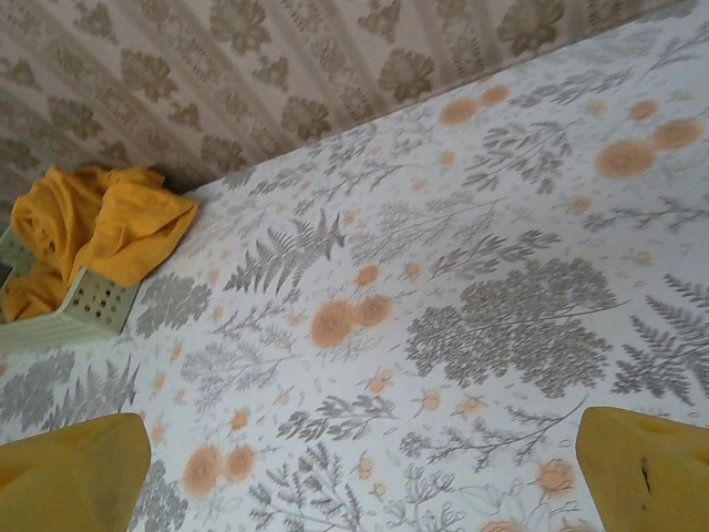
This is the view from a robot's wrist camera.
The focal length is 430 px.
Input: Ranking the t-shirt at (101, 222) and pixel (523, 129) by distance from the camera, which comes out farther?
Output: The t-shirt at (101, 222).
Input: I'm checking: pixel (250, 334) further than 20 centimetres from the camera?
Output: Yep.
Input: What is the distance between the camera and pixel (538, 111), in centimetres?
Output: 42 centimetres.
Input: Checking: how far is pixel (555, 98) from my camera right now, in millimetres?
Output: 415 millimetres.
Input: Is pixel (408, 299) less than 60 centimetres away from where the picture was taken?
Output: Yep.
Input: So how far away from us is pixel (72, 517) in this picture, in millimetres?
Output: 71 millimetres.
